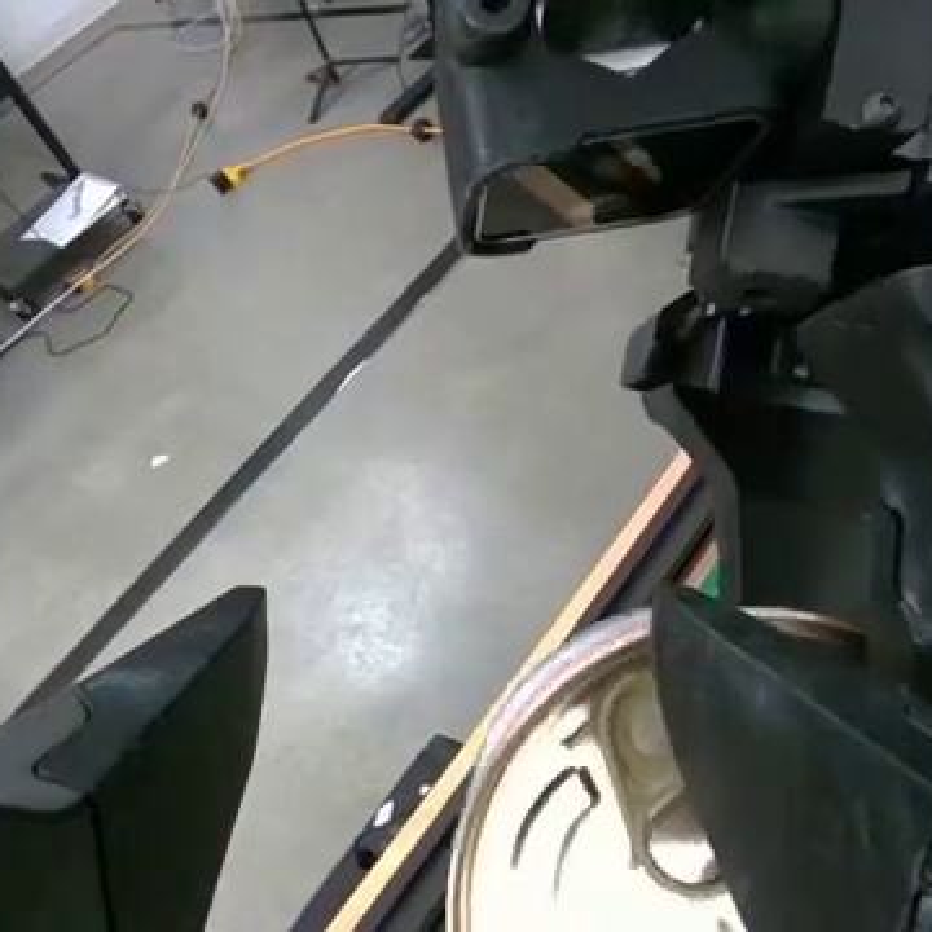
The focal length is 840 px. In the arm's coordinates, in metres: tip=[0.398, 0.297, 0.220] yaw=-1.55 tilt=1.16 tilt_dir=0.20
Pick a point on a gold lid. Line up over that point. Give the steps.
Gold lid: pixel (591, 803)
Spot straight below the gripper: (591, 824)
Gap right in the picture ≈ 0.000 m
Gap up in the picture ≈ 0.004 m
Picture right, in the arm's axes = (cos(yaw), sin(yaw)) = (cos(-1.55), sin(-1.55)) = (0.021, -1.000)
Picture up, in the arm's axes = (-sin(yaw), cos(yaw)) = (1.000, 0.021)
Move = gap right * picture right + gap up * picture up = 0.000 * (0.021, -1.000) + 0.004 * (1.000, 0.021) = (0.004, 0.000) m
Target = tip + move = (0.398, 0.297) + (0.004, 0.000) = (0.402, 0.297) m
Length of the move = sqrt(0.004^2 + 0.000^2) = 0.004 m
Lined up before the move (within 0.02 m)? 0.004 < 0.02, so yes
